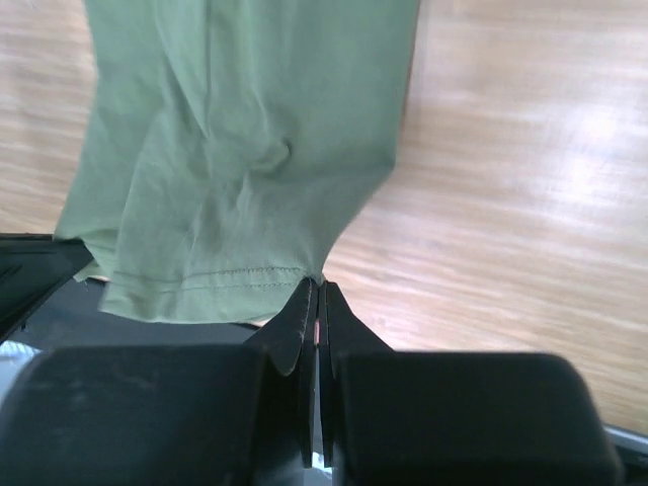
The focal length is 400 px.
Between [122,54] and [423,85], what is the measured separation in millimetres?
173

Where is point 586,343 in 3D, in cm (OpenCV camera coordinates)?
(14.4, 5.6, 21.6)

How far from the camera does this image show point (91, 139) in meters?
0.236

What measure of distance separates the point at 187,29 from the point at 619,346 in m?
0.285

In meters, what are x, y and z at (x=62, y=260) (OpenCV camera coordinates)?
(-0.148, 0.010, 0.220)

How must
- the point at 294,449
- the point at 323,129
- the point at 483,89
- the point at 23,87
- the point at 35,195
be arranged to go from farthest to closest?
1. the point at 35,195
2. the point at 23,87
3. the point at 323,129
4. the point at 483,89
5. the point at 294,449

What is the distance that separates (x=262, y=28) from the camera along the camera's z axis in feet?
0.640

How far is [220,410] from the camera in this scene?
3.2cm

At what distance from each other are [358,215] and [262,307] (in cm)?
9.2

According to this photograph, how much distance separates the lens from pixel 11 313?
0.681 ft

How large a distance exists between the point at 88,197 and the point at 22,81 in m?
0.107

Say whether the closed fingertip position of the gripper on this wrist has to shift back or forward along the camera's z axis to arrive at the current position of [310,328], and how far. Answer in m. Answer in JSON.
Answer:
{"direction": "back", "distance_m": 0.052}

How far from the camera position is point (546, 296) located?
21.3 centimetres

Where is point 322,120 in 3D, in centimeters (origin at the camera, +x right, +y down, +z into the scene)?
(-0.2, -6.3, 20.7)

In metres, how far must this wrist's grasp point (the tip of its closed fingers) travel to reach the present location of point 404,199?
0.091

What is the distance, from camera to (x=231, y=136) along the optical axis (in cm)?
22.2

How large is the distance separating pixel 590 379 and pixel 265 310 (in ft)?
0.632

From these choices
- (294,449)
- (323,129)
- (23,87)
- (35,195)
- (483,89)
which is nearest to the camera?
(294,449)

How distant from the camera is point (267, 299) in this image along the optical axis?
0.521 ft

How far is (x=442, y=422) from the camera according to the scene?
0.103ft

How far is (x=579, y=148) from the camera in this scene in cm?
18.0

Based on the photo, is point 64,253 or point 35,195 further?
point 35,195

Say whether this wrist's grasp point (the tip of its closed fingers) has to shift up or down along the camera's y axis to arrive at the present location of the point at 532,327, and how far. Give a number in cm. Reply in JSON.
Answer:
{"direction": "down", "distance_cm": 3.0}

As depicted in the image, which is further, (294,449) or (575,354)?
(575,354)

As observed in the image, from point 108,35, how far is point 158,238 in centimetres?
12.0

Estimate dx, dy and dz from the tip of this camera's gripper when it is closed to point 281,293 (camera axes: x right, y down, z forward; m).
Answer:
(-0.014, 0.002, 0.005)

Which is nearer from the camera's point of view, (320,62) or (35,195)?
(320,62)
